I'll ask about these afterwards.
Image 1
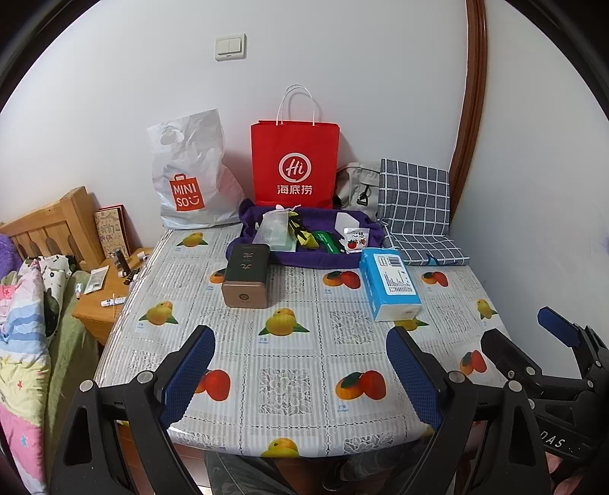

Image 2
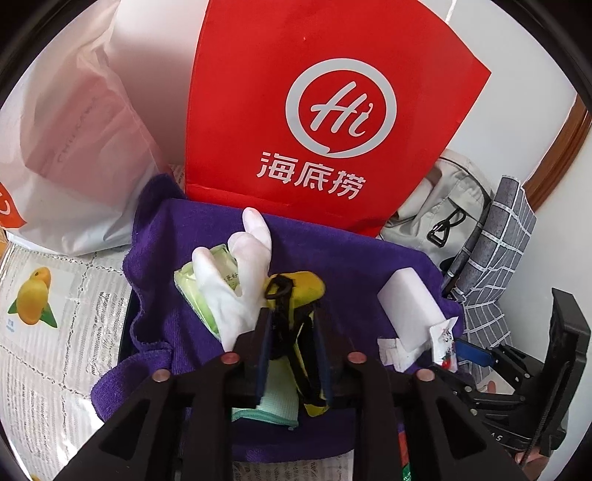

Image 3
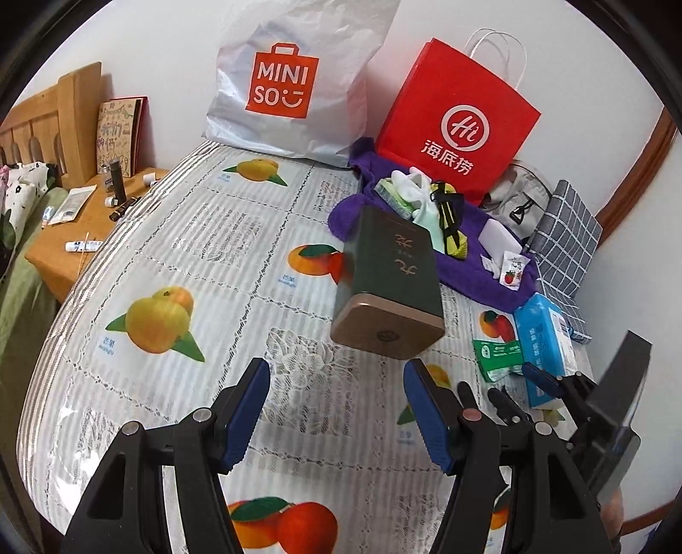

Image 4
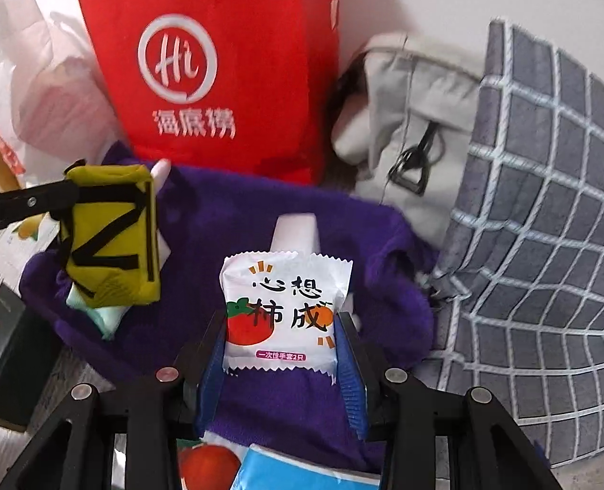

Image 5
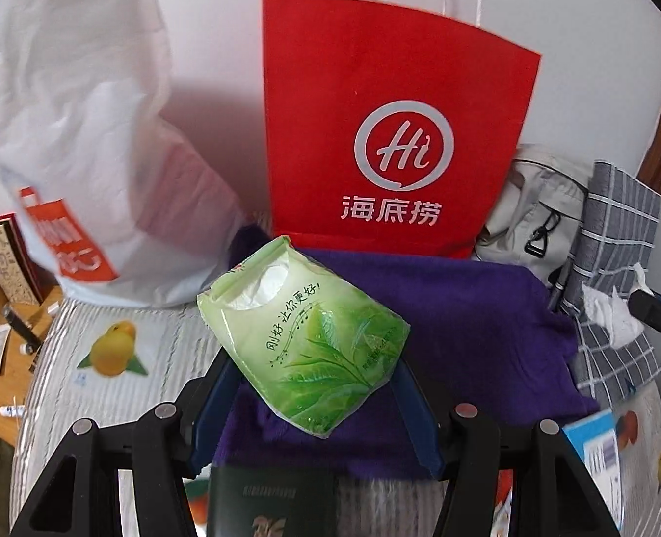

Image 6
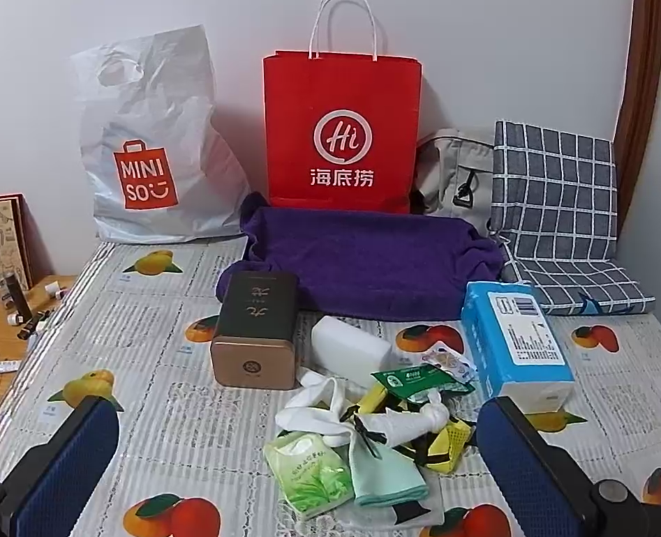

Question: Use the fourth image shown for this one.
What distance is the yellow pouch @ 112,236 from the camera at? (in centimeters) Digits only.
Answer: 17.5

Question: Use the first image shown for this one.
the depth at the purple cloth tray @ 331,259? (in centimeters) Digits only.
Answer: 51.6

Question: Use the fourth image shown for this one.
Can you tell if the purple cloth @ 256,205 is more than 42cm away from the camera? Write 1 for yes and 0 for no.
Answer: 0

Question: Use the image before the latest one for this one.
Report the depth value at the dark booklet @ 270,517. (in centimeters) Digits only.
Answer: 12.7

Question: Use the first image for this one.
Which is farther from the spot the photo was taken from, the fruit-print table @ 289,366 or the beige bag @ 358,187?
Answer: beige bag

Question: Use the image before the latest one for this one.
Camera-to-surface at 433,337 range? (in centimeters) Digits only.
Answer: 29.0

